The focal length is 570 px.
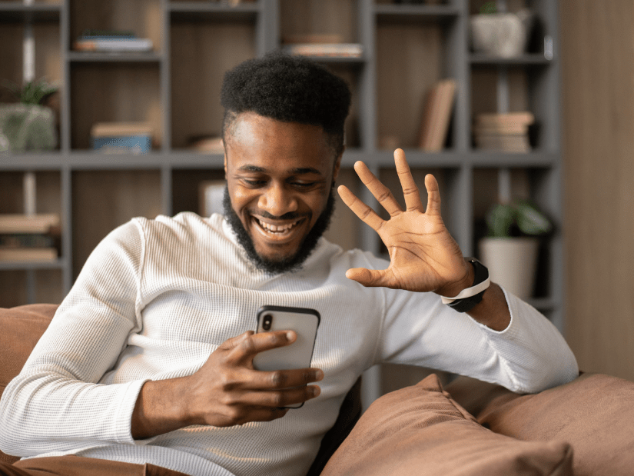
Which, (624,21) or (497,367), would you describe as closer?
(497,367)

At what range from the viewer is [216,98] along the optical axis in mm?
2821

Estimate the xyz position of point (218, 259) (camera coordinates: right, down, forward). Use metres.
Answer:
(-0.20, 0.04, 1.17)

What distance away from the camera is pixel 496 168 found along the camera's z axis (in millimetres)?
3028

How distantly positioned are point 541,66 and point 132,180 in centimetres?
210

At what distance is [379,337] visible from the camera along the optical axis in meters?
1.21

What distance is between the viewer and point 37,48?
2.73m

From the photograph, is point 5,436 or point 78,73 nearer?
point 5,436

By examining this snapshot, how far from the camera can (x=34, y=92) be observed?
8.26 ft

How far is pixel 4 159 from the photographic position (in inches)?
95.7

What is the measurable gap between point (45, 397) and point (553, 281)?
95.2 inches

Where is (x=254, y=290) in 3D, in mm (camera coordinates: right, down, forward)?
(-125, 104, 1142)

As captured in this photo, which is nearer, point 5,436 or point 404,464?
point 404,464

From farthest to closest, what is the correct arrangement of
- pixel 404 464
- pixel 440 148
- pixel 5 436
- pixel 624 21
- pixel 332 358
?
1. pixel 440 148
2. pixel 624 21
3. pixel 332 358
4. pixel 5 436
5. pixel 404 464

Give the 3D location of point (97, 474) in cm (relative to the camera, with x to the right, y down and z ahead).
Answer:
(-35, 38, 91)

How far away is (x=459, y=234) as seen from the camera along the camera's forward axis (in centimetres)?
275

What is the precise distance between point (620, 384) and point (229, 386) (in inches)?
25.1

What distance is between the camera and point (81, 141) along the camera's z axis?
2773 millimetres

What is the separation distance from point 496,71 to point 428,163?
75cm

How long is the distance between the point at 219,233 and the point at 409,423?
22.1 inches

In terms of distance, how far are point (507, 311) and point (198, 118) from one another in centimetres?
214

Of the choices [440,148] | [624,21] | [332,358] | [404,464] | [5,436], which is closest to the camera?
[404,464]

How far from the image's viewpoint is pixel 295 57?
4.10ft
